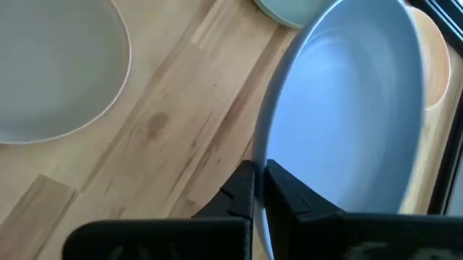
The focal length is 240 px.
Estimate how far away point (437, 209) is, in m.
0.411
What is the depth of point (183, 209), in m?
0.274
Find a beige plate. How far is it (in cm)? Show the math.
Location: (435, 53)
Edges: (426, 14), (440, 99)
Size in pixels = sqrt((440 - 426)^2 + (99 - 14)^2) = 86 px
True size: about 16.4 cm
Depth = focal length * true size / size in pixels = 240 * 16.4 / 86 = 45.8 cm
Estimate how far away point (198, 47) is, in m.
0.295
